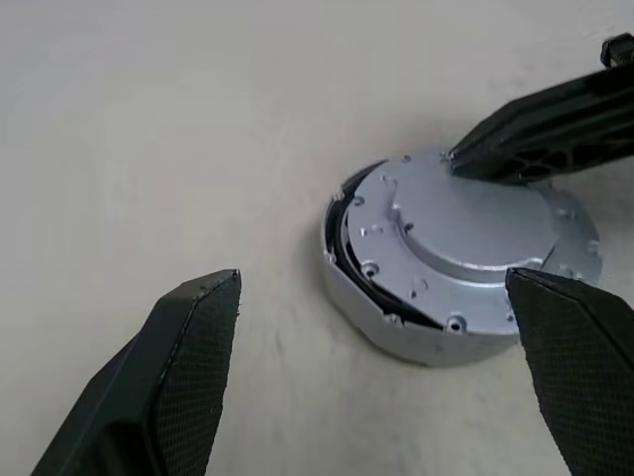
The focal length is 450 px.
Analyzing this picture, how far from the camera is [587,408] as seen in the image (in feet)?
0.23

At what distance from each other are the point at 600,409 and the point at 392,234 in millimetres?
91

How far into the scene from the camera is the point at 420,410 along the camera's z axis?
148 millimetres

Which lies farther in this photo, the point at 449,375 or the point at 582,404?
the point at 449,375

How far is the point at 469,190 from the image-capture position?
159mm

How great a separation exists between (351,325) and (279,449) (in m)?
0.05

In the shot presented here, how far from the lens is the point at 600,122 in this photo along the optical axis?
140 millimetres

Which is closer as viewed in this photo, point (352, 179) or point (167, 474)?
point (167, 474)

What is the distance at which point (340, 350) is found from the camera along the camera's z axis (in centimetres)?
16.3

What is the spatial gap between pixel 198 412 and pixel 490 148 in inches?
4.92

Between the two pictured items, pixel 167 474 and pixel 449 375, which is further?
pixel 449 375

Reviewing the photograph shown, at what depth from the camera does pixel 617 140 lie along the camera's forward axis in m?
0.14

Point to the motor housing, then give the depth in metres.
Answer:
(352, 293), 0.151 metres

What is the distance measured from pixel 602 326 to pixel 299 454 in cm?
10.3

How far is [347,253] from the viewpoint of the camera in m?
0.15

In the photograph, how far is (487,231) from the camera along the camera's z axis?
0.479 ft

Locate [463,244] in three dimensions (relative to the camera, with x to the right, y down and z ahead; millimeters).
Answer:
(47, 2, 142)

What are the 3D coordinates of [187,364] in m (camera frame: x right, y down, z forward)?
(-0.020, 0.019, 0.069)
